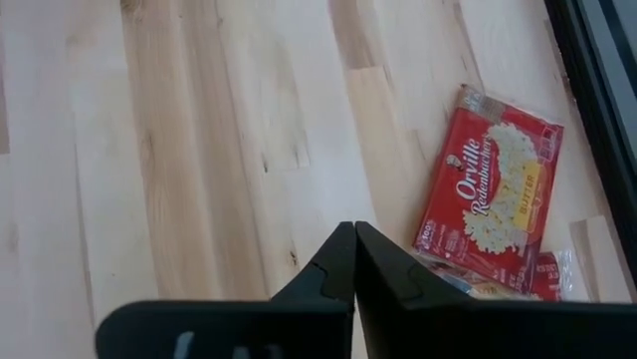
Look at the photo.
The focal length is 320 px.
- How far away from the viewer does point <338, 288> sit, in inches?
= 2.5
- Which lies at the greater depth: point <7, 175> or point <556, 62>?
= point <556, 62>
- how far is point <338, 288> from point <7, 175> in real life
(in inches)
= 11.1
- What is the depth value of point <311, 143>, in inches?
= 10.5
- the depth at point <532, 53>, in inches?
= 12.8
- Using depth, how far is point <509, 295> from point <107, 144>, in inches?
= 13.3
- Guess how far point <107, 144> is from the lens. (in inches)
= 9.5
